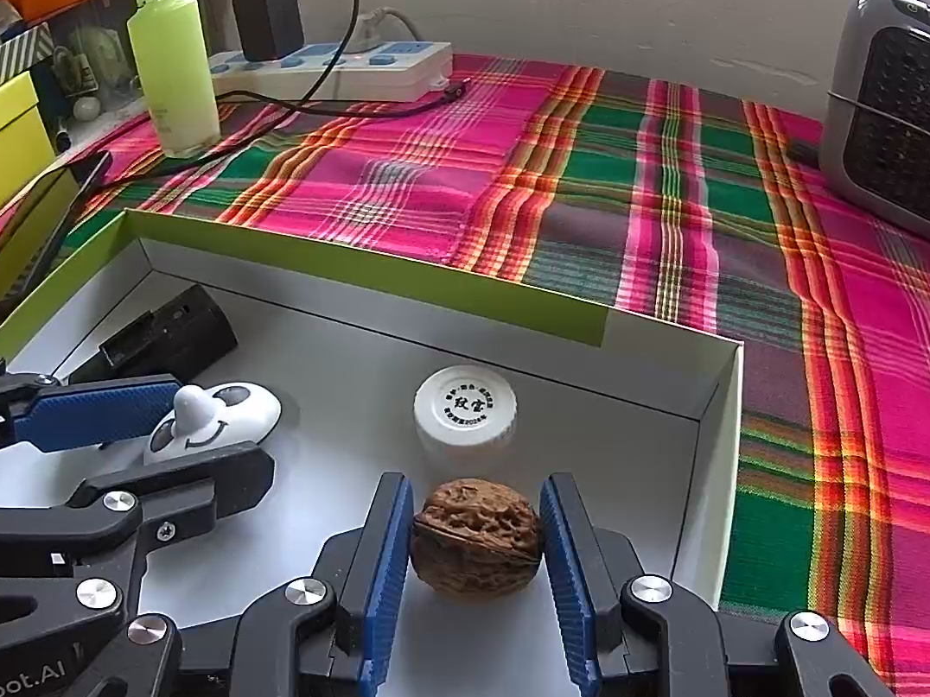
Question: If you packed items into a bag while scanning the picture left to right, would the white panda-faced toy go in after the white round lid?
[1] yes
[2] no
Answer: 2

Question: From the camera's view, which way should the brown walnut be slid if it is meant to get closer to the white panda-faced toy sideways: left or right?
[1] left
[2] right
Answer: 1

